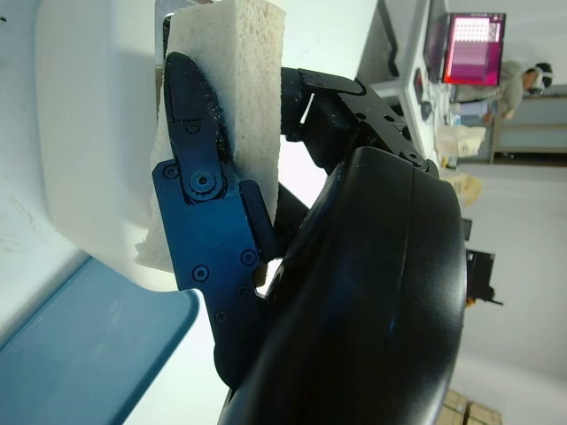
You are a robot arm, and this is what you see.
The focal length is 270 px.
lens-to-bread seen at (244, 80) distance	0.087 m
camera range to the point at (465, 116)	2.110 m
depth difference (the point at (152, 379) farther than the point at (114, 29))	0.210 m
